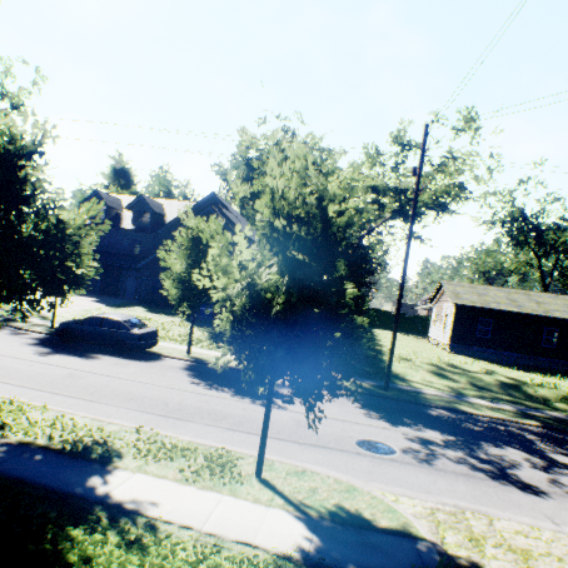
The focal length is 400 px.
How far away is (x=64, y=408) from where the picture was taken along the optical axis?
10.4m

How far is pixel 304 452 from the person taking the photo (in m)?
9.78

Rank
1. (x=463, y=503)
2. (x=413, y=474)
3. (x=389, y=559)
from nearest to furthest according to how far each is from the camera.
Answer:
(x=389, y=559) → (x=463, y=503) → (x=413, y=474)

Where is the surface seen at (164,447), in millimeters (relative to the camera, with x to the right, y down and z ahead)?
(-2632, 3613, 8563)

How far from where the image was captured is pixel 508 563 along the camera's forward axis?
6260 mm

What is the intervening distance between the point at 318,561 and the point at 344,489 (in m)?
2.42

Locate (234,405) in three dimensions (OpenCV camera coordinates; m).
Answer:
(-1.61, 4.00, 12.75)

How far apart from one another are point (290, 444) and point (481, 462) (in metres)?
5.34

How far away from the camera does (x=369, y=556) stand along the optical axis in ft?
19.2

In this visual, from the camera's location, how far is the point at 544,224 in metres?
57.4

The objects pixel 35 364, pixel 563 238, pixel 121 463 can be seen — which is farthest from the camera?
pixel 563 238

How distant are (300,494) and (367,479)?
201 centimetres

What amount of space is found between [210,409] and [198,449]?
343 centimetres

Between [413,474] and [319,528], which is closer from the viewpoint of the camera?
[319,528]

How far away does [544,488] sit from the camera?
966 cm

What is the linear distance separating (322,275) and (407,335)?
144 feet

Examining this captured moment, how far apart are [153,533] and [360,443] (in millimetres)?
6768

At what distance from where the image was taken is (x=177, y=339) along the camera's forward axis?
24019mm

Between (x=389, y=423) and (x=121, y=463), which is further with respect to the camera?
(x=389, y=423)

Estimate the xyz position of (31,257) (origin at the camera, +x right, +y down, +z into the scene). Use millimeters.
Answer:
(-5814, -588, 9172)

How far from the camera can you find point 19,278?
8.73m

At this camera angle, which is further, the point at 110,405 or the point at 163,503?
the point at 110,405

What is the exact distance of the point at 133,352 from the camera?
62.7 ft
